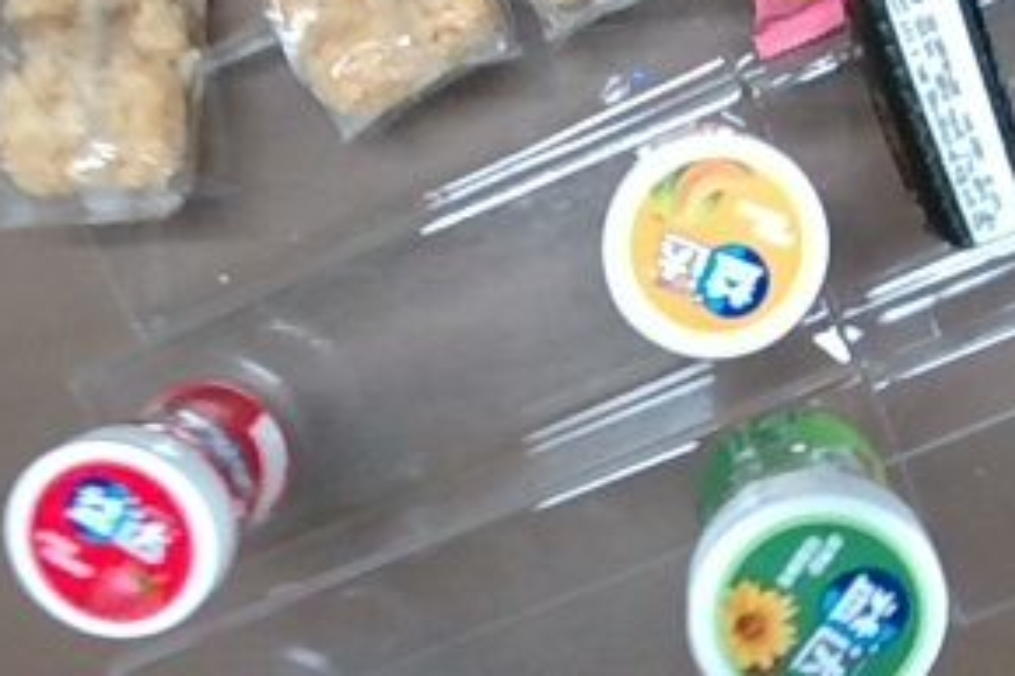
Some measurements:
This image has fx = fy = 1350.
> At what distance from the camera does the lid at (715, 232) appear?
About 12.8 inches
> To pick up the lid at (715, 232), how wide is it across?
About 2.1 inches
